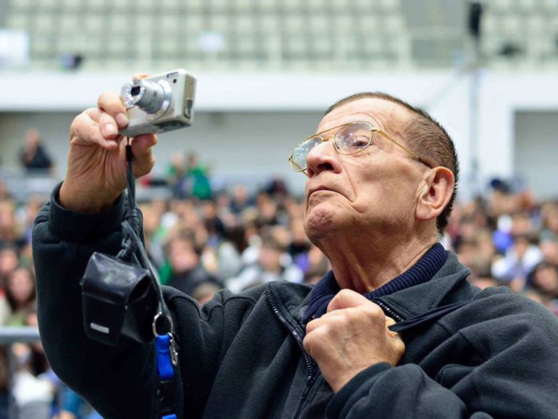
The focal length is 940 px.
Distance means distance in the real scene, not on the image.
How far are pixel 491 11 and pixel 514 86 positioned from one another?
2.76 metres

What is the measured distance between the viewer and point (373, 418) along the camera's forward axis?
1.59 m

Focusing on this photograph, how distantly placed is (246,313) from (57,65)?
15427mm

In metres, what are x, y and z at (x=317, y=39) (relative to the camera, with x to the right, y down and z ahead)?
(0.73, -3.19, 17.70)

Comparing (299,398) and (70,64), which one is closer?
(299,398)

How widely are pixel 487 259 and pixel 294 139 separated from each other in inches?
447

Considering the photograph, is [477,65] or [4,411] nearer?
[4,411]

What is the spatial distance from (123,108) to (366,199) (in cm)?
56

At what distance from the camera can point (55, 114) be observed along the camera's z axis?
17.3m

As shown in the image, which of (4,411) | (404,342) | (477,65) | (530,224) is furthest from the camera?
(477,65)

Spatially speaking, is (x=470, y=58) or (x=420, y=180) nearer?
(x=420, y=180)

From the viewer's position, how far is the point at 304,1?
61.7 feet

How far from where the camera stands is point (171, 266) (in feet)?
22.1

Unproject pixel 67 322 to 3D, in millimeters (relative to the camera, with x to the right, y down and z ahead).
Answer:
(-434, 232, 1932)

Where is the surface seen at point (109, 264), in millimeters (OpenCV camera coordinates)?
(-323, 104, 1795)

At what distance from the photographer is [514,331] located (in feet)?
5.66

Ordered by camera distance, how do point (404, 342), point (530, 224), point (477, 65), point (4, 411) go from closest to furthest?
point (404, 342) → point (4, 411) → point (530, 224) → point (477, 65)

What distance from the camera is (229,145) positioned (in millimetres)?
17328

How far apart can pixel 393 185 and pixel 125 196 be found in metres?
0.59

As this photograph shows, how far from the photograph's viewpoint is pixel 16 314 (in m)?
5.97

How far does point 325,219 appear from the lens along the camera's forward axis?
2.02 metres

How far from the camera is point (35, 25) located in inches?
719

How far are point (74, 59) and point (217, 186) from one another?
4.28 metres
